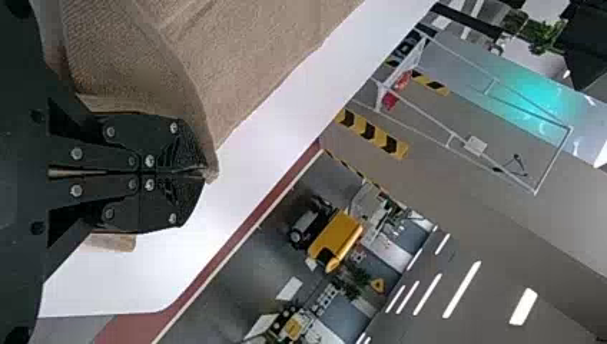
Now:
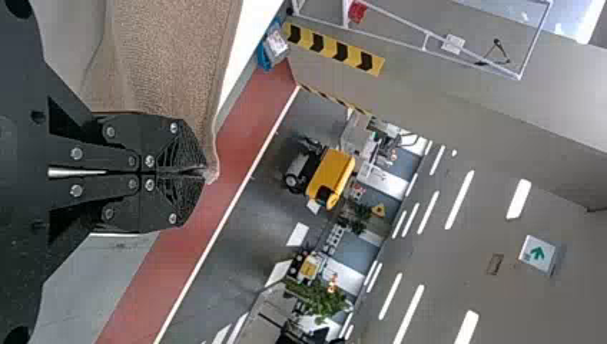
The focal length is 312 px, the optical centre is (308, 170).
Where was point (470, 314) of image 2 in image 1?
out of view
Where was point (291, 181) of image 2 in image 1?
[295, 237]
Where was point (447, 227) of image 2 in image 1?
[445, 315]
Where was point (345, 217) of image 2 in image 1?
[341, 278]
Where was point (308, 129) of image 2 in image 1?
[323, 190]
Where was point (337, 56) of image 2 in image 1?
[364, 134]
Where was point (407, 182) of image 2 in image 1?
[410, 256]
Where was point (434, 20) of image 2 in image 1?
[458, 121]
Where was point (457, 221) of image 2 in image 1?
[457, 311]
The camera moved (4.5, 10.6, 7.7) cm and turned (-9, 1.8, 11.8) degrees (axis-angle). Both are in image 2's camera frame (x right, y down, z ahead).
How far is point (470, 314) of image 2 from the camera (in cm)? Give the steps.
In image 1: out of view, so can't triangulate
Depth ≈ 347.4 cm
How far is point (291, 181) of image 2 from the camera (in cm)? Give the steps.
In image 1: (295, 237)
Lens distortion: small
Without the rotation = (295, 237) rotated by (9, -1.8, -11.8) degrees = (294, 190)
Disparity in y = 190 - 181 = 9 px, too small to triangulate
Depth ≈ 412.2 cm
